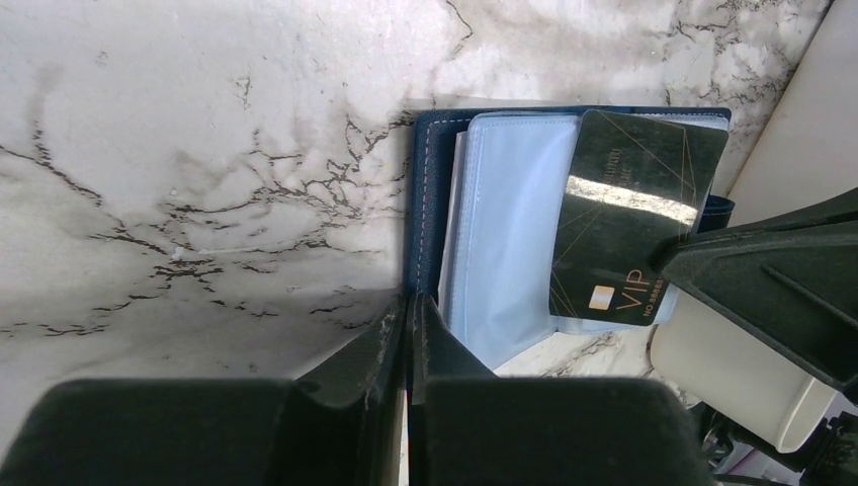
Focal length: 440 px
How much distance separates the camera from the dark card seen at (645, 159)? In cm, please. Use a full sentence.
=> The z-distance from the camera to the dark card seen at (645, 159) is 16.2 centimeters.
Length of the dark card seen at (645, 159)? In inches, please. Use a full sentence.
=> End to end, the dark card seen at (645, 159) spans about 3.3 inches.
